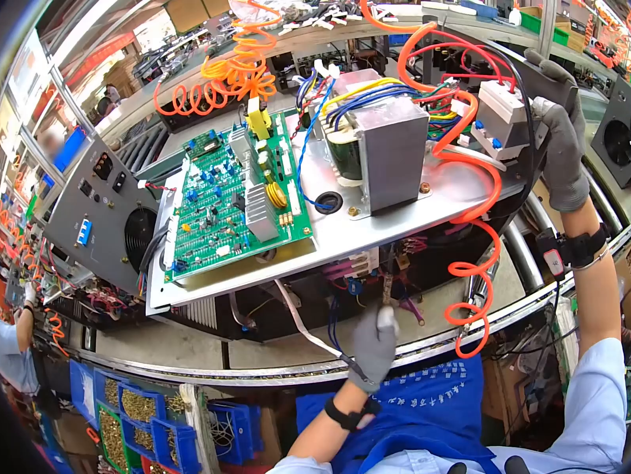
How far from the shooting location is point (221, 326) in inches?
16.45

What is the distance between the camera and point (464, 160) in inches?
8.94

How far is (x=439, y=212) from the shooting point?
22.5 centimetres

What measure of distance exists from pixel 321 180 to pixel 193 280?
0.668 feet

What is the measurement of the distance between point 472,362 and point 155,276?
66.0cm

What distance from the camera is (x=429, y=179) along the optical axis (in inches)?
9.75

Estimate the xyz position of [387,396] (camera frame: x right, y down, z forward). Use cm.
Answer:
(15.5, 36.8, 45.0)

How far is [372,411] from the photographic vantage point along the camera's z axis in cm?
32.9

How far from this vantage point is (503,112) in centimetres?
15.7

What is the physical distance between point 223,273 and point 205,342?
395 mm

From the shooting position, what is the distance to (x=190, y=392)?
428 millimetres

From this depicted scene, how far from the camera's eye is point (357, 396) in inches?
11.63

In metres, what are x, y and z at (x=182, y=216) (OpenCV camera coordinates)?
(-0.171, -0.025, 0.277)

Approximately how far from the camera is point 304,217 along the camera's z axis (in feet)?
0.749

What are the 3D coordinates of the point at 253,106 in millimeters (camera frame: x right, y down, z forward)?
(-85, -168, 277)
